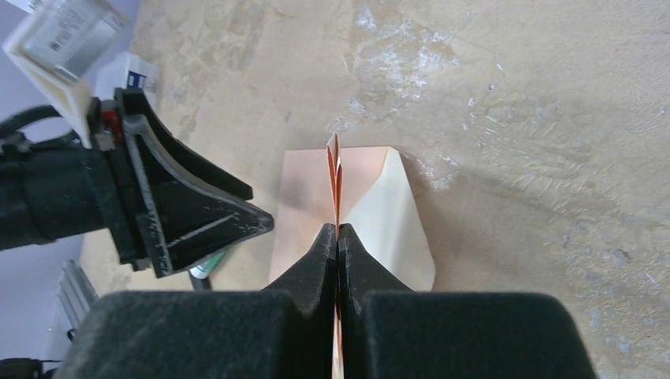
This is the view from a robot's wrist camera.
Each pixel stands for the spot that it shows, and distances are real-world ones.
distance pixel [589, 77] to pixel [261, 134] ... 26.9 centimeters
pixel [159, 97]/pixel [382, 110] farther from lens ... pixel [159, 97]
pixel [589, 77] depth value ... 17.9 centimeters
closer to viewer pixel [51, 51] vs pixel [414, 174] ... pixel [51, 51]
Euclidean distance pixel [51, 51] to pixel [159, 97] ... 37.9 centimeters
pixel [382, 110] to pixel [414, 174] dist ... 5.7 centimeters
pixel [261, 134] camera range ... 34.6 centimeters
